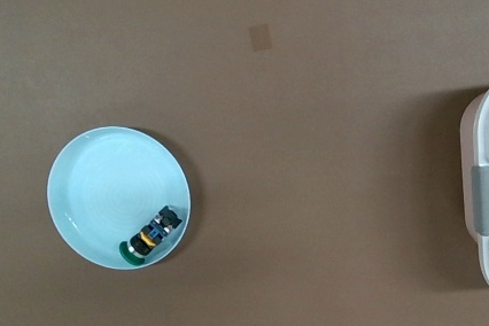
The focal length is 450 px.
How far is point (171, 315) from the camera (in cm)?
60.5
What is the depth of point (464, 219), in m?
0.56
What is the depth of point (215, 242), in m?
0.58
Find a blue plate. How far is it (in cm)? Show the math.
Pixel: (114, 176)
Opposite edges: (47, 198), (189, 198)
Size in the image = 189 - 47 = 142 px
True size: about 18.4 cm
Distance from the camera = focal length * true size / size in the image = 450 * 18.4 / 142 = 58.3 cm
